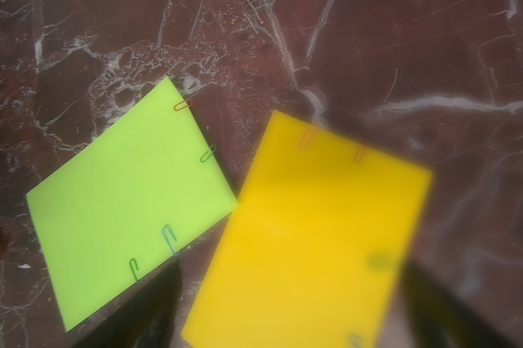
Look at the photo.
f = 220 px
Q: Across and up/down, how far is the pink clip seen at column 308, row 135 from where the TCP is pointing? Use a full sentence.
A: The alignment correction needed for the pink clip seen at column 308, row 135 in the gripper's own frame is 0.6 inches to the right and 0.1 inches up.
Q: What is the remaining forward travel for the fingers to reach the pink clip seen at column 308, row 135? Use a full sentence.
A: Depth-wise, along the approach, the pink clip seen at column 308, row 135 lies in front of the fingers by 5.2 inches.
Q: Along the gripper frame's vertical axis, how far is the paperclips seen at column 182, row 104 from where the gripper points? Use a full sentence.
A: Looking through the wrist camera, the vertical separation between the gripper's forward line and the paperclips seen at column 182, row 104 is 0.7 inches up.
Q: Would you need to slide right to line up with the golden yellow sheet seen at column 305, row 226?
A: yes
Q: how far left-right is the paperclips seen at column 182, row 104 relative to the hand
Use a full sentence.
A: The left/right displacement of the paperclips seen at column 182, row 104 relative to the tool tip is 4.7 inches to the left.
